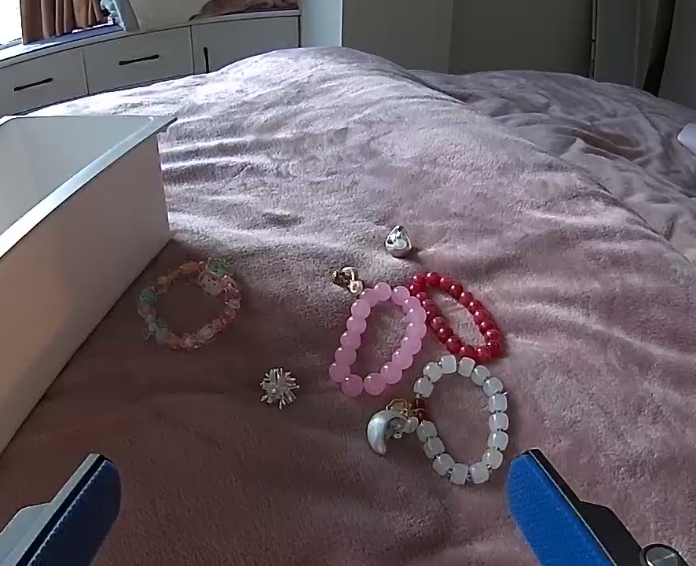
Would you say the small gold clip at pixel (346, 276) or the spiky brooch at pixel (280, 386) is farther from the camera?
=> the small gold clip
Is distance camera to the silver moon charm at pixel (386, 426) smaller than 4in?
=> no
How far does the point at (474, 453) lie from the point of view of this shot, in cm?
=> 23.2cm
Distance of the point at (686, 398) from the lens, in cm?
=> 23.4cm
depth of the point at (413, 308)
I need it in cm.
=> 29.9cm
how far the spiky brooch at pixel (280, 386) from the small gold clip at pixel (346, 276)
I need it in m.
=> 0.101m
